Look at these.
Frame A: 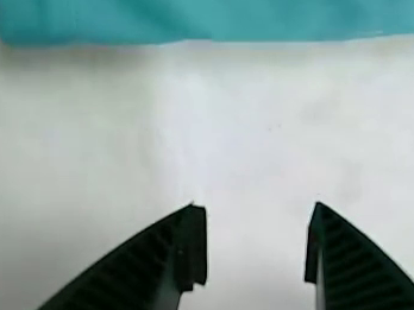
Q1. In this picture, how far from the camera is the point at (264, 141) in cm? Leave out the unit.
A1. 18.9

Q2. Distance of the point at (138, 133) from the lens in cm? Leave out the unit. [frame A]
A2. 19.1

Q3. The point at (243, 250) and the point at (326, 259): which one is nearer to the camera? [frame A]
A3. point at (326, 259)

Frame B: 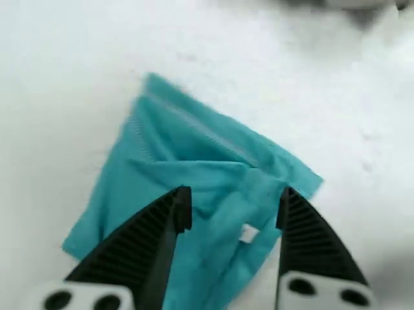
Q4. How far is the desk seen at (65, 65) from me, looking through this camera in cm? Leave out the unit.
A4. 23.1

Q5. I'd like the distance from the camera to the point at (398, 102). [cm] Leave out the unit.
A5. 20.8

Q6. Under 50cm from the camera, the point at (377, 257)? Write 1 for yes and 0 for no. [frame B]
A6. 1

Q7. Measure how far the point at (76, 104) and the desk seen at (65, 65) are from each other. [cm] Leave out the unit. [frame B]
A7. 3.1

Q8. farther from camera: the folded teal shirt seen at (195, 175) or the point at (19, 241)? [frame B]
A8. point at (19, 241)

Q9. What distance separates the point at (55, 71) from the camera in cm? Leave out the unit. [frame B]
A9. 23.3

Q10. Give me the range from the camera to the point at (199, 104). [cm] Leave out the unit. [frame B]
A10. 21.8

